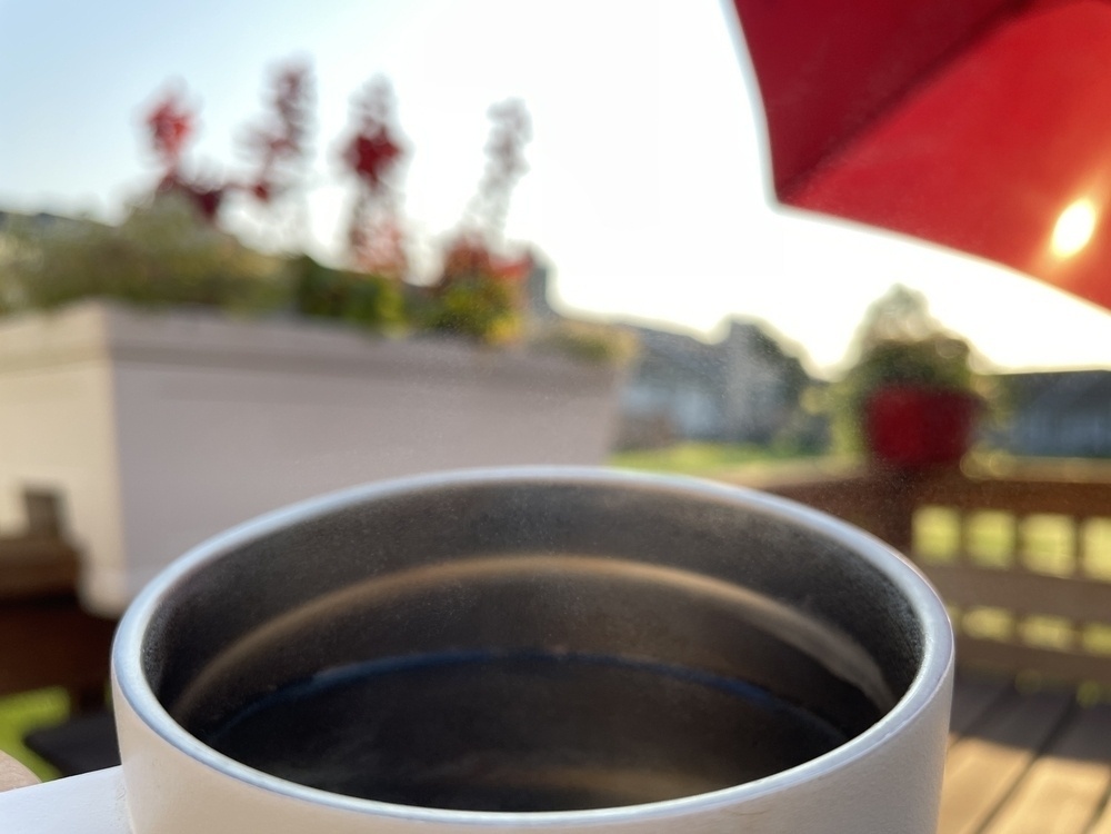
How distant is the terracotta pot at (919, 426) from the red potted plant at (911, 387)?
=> 9 cm
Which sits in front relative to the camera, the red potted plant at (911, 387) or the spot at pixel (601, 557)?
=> the spot at pixel (601, 557)
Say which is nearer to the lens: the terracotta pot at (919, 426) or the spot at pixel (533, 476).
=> the spot at pixel (533, 476)
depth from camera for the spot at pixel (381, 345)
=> 213 cm
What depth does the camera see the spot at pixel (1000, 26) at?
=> 198 cm
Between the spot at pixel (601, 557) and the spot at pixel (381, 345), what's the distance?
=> 100 cm
